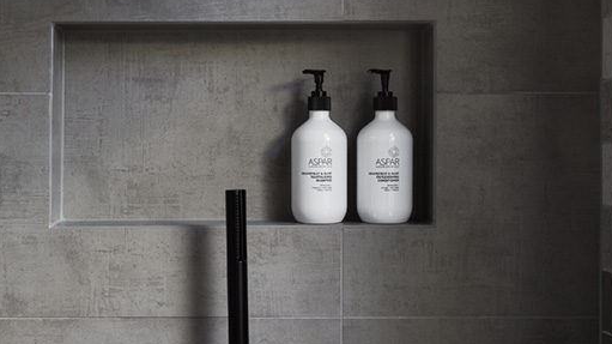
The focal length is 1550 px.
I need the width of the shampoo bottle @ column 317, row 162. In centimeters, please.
Maybe 7.3 cm.

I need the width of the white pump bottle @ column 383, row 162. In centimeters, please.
I'd say 7.5 cm.

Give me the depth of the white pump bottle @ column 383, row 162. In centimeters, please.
Looks like 206.6 cm.

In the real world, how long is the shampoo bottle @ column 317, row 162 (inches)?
Approximately 8.1 in.

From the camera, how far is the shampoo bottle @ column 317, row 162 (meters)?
Close to 2.056 m.

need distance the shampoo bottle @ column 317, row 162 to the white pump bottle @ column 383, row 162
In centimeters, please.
About 8.9 cm.

